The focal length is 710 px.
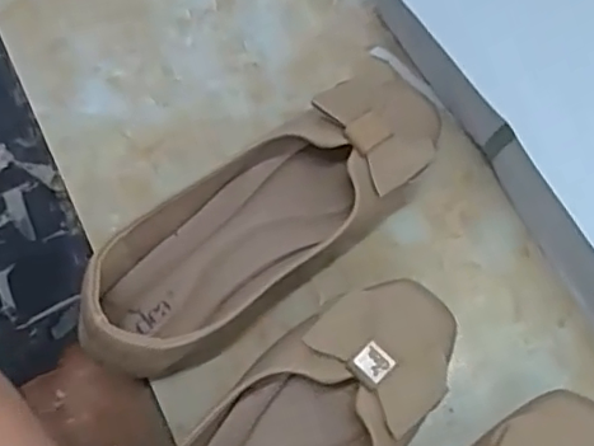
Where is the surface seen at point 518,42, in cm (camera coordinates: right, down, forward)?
(13.8, -11.3, 44.7)

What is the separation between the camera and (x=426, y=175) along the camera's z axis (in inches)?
18.13

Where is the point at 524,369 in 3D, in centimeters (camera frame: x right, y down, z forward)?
(13.2, 8.5, 41.7)

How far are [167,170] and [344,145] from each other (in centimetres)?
12.4

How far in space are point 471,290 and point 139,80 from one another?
0.876ft

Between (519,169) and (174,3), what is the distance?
27.3 cm

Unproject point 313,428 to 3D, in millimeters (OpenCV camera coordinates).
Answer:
(9, 115, 399)

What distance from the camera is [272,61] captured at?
497 millimetres

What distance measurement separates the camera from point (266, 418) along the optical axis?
1.313ft

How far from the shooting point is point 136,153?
0.480 metres

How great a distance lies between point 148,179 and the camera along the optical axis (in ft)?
1.550

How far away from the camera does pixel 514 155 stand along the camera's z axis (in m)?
0.427

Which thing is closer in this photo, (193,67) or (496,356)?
(496,356)

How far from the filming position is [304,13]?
1.659 feet

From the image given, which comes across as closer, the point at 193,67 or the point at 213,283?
the point at 213,283

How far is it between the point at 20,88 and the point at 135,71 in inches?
3.34

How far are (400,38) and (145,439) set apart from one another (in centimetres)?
31.6

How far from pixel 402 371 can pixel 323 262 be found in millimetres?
95

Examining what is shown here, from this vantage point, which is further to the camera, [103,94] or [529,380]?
[103,94]

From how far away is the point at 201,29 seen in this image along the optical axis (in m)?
0.512

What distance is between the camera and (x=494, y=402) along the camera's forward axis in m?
0.410
